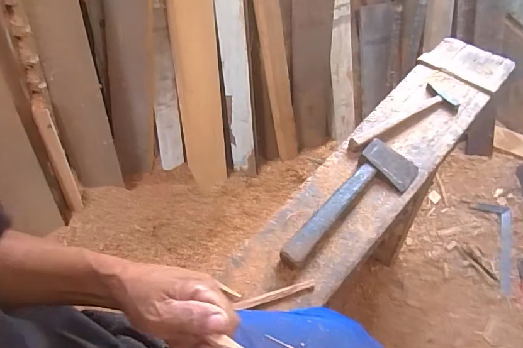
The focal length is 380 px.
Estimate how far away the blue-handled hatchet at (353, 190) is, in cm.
73.5
